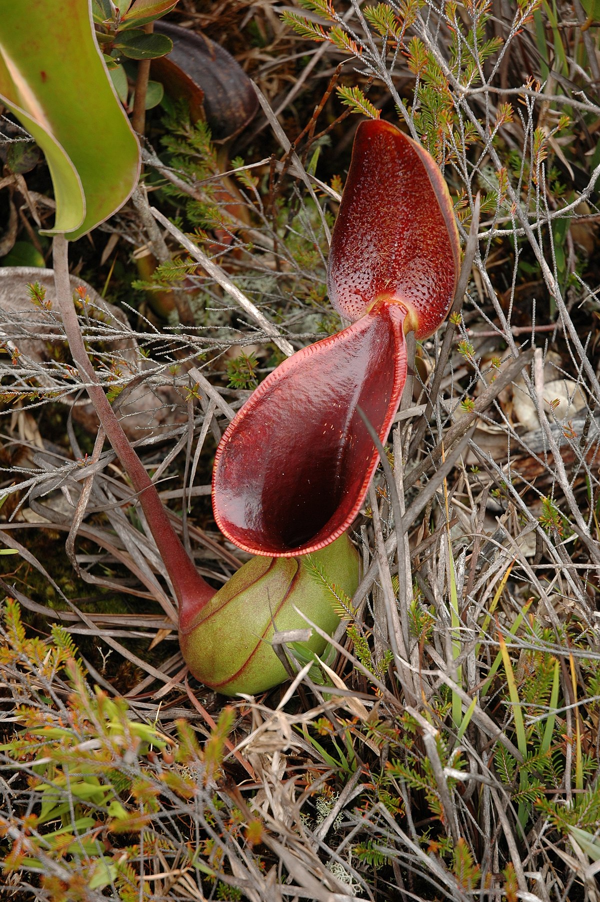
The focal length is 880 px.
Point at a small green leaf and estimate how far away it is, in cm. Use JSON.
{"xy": [143, 44], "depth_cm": 35.2}
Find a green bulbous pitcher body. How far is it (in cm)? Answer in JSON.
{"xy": [264, 612], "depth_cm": 32.5}
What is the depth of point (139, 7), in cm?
32.6
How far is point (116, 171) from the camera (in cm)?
27.6
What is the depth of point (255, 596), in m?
0.328
